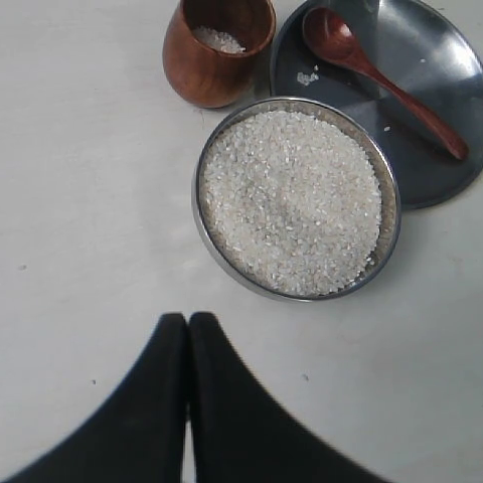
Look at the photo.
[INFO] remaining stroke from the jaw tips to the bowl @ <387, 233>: 20 centimeters
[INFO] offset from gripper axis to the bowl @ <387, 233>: 13 centimeters to the right and 5 centimeters down
